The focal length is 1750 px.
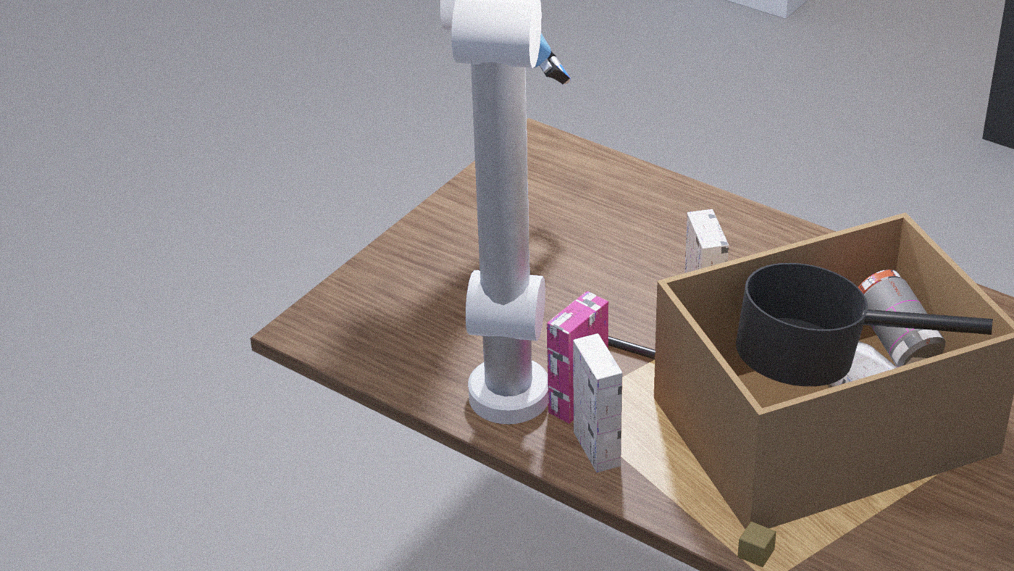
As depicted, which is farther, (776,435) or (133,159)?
(133,159)

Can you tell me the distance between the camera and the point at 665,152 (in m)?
4.540

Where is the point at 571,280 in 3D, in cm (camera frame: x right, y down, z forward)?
(10.4, -0.8, 280.3)

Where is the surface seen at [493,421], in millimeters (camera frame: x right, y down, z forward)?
(-19, 197, 2541)

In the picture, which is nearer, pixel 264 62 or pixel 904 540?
pixel 904 540

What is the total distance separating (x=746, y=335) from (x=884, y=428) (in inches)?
8.96

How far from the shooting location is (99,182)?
14.779ft

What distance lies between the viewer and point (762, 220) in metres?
2.914

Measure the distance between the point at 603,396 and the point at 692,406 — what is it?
0.144 meters

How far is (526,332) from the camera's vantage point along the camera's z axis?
244.4cm

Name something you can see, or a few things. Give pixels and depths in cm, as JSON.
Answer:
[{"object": "jar", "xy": [903, 300], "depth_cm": 242.7}, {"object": "cube", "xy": [756, 544], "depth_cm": 229.5}]

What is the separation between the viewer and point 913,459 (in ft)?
7.866

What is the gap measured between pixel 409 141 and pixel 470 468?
4.079 feet

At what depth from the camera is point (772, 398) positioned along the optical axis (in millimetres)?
2567

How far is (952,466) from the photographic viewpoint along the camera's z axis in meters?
2.441

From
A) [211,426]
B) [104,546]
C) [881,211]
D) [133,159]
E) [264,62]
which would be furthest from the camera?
[264,62]

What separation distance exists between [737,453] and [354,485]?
1448mm

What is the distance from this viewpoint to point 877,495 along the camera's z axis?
2.410m
